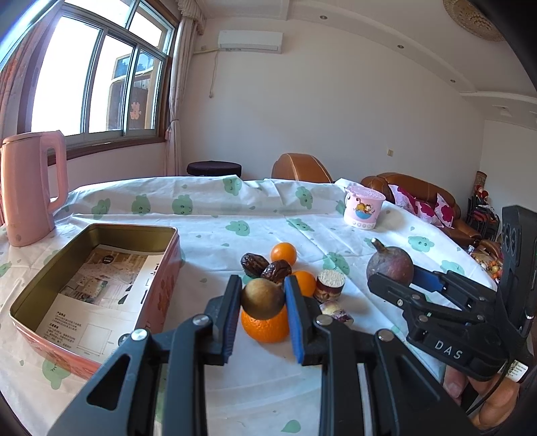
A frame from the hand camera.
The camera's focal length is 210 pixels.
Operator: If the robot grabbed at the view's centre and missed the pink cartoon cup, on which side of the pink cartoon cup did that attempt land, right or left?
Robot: Left
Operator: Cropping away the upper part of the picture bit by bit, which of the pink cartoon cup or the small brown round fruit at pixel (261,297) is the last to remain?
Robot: The small brown round fruit
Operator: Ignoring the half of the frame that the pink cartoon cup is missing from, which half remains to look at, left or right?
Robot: Right
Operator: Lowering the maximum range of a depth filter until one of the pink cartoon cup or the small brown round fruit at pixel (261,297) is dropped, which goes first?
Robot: The pink cartoon cup
